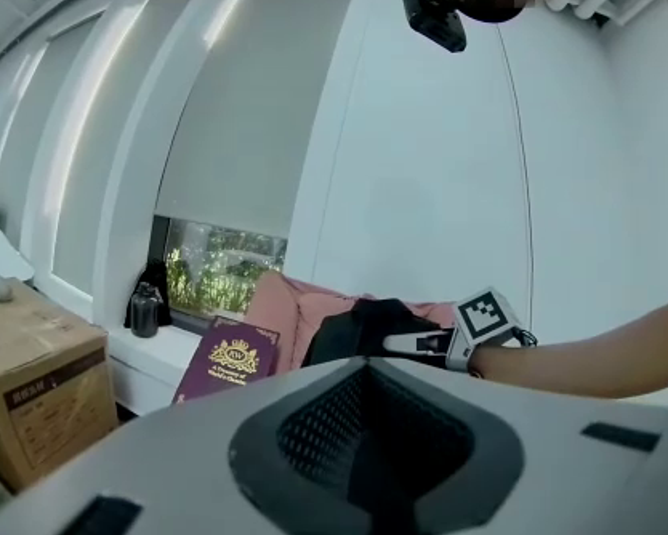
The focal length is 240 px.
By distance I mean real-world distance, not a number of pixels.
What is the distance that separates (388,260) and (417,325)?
0.361 metres

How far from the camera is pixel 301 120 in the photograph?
942 mm

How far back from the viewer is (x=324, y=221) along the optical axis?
0.769m

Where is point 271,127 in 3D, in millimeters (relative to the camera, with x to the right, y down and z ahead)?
(-294, -617, 959)

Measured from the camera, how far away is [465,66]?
669 mm

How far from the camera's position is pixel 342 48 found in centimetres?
69.5

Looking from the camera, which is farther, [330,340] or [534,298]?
[534,298]

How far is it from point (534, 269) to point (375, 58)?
1008 mm

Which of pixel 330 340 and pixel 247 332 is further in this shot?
pixel 247 332

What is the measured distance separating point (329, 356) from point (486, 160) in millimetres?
808

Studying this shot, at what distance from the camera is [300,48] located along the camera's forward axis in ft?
2.992

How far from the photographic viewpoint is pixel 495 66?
651 millimetres

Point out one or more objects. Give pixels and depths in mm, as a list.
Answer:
- backpack [351,330]: 443 mm

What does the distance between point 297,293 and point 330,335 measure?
30.0cm

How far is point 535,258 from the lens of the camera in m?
0.702

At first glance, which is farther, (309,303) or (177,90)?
(177,90)

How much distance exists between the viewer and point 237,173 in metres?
0.994

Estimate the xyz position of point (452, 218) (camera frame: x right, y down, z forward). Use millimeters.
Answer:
(394, -157, 730)
